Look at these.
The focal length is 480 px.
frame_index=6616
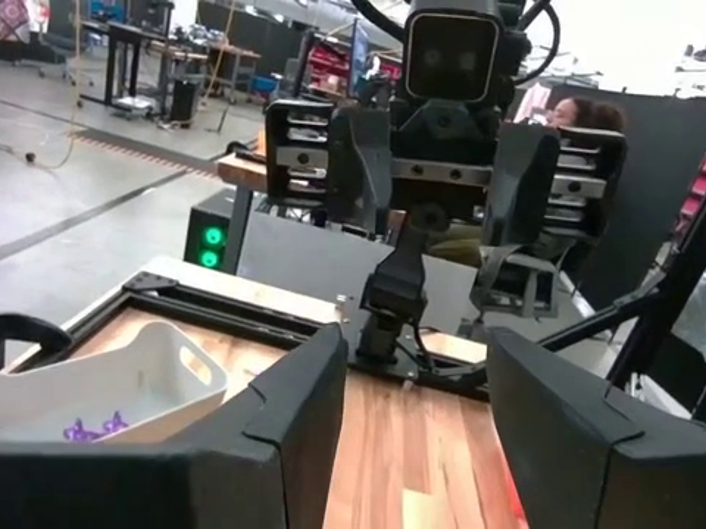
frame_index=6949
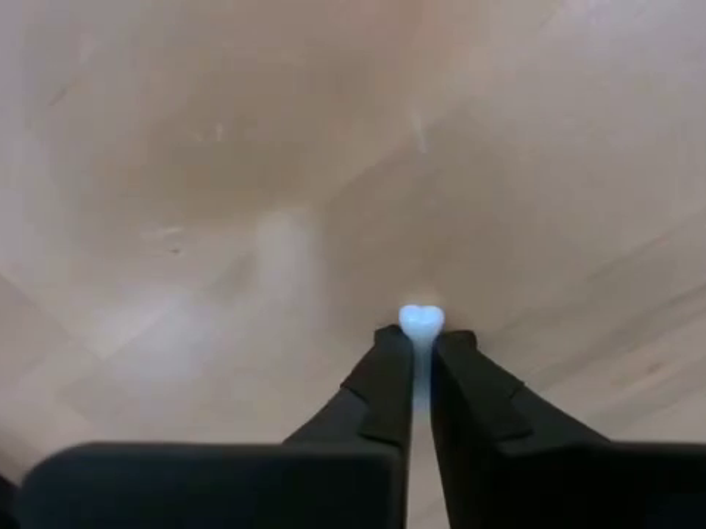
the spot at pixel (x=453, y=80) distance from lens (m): 0.07
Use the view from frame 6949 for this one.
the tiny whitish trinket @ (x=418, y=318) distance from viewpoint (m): 0.09
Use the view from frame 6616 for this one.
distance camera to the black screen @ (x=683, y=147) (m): 3.01
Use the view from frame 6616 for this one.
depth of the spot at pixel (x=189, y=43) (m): 5.38
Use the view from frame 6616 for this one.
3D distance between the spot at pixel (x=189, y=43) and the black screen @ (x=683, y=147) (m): 4.94
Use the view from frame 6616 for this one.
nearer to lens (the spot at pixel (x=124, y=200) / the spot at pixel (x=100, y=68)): spot at pixel (x=124, y=200)
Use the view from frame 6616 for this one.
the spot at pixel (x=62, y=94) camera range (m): 5.50
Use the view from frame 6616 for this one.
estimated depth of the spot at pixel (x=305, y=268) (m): 1.66
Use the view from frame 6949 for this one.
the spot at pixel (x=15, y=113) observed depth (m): 0.08
